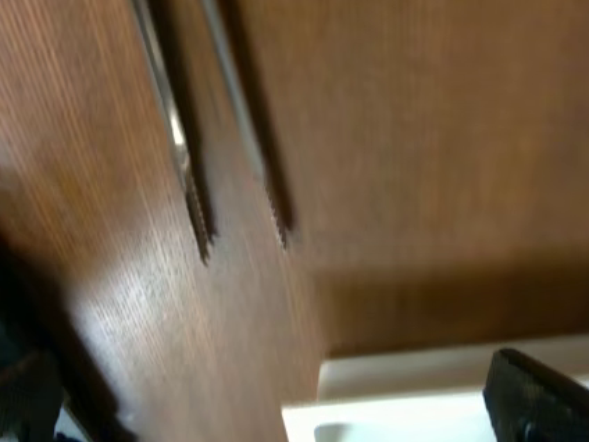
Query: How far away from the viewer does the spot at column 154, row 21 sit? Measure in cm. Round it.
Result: That's 17cm.
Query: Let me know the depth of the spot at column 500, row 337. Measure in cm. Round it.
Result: 29cm.
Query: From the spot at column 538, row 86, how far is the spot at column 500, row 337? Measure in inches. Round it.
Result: Somewhere around 6in.
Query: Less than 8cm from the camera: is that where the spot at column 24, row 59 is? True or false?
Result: false
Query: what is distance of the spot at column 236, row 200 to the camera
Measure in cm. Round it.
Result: 22cm or so.
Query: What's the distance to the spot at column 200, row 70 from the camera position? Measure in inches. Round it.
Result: Close to 7in.
